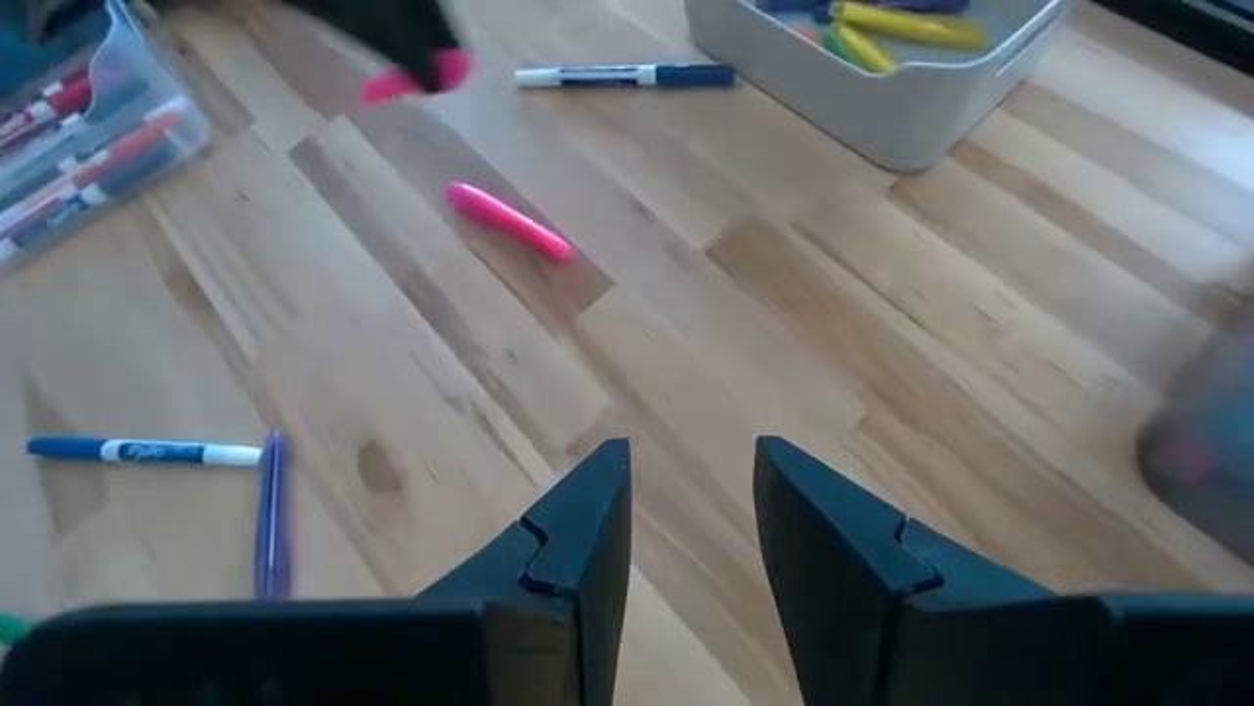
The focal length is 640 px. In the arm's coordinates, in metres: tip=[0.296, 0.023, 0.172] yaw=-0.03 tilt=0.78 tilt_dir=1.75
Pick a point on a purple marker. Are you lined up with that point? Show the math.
Purple marker: pixel (271, 552)
Going straight down, the gripper lands at: (747, 560)
Gap right in the picture: about -0.224 m
Gap up in the picture: about 0.004 m
Picture right, in the arm's axes = (cos(yaw), sin(yaw)) = (cos(-0.03), sin(-0.03)) = (1.000, -0.030)
Picture up, in the arm's axes = (-sin(yaw), cos(yaw)) = (0.030, 1.000)
Move = gap right * picture right + gap up * picture up = -0.224 * (1.000, -0.030) + 0.004 * (0.030, 1.000) = (-0.224, 0.011) m
New position = tip + move = (0.296, 0.023) + (-0.224, 0.011) = (0.072, 0.034) m
Distance to move = sqrt((-0.224)^2 + 0.011^2) = 0.224 m
Lined up (within 0.02 m)? 0.224 >= 0.02, so no
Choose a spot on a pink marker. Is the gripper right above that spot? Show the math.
Pink marker: pixel (473, 202)
Going straight down, the gripper lands at: (747, 560)
Gap right in the picture: about -0.143 m
Gap up in the picture: about 0.195 m
Picture right, in the arm's axes = (cos(yaw), sin(yaw)) = (cos(-0.03), sin(-0.03)) = (1.000, -0.030)
Picture up, in the arm's axes = (-sin(yaw), cos(yaw)) = (0.030, 1.000)
Move = gap right * picture right + gap up * picture up = -0.143 * (1.000, -0.030) + 0.195 * (0.030, 1.000) = (-0.137, 0.199) m
New position = tip + move = (0.296, 0.023) + (-0.137, 0.199) = (0.159, 0.222) m
Distance to move = sqrt((-0.137)^2 + 0.199^2) = 0.242 m
Lined up (within 0.02 m)? 0.242 >= 0.02, so no
